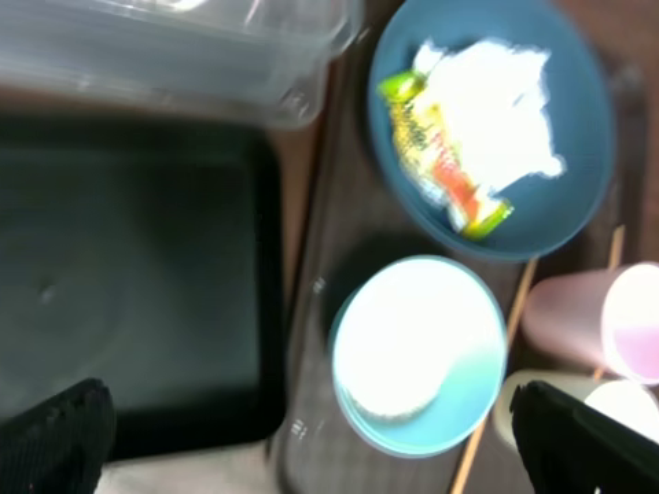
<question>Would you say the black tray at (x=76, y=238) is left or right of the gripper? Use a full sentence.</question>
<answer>With respect to the fingers, the black tray at (x=76, y=238) is located on the left.</answer>
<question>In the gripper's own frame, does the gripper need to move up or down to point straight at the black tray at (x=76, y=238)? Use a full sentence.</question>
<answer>For pointing at the black tray at (x=76, y=238), the required vertical shift in the gripper's own frame is down.</answer>
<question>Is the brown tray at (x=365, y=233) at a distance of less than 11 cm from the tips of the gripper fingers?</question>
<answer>no</answer>
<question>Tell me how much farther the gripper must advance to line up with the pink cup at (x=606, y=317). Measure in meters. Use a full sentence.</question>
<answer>Looking down the gripper's axis, the fingertips are behind the pink cup at (x=606, y=317) by 0.158 m.</answer>
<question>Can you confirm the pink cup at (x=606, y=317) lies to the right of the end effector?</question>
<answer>yes</answer>
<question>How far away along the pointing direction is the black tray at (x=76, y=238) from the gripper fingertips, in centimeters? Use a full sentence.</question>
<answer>Ignoring sideways offset, the black tray at (x=76, y=238) is ahead of the fingertips along the tool axis by 16.7 cm.</answer>
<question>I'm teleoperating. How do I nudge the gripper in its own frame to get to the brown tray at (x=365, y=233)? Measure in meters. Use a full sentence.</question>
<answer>Using the gripper's own axes, the move from the fingertips to the brown tray at (x=365, y=233) is 0.039 m right, 0.060 m down and 0.222 m forward.</answer>
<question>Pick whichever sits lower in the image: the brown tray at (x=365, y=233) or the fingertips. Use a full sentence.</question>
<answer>The fingertips are lower in the image.</answer>
